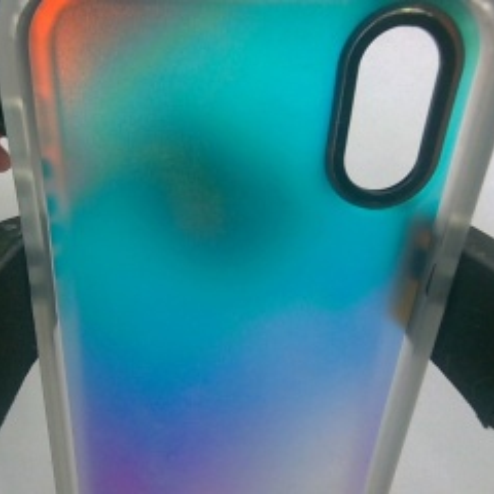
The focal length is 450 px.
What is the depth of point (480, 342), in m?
0.08
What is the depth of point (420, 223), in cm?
8.1
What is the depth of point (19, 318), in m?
0.08
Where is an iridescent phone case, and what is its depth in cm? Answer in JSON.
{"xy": [241, 276], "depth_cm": 8.6}
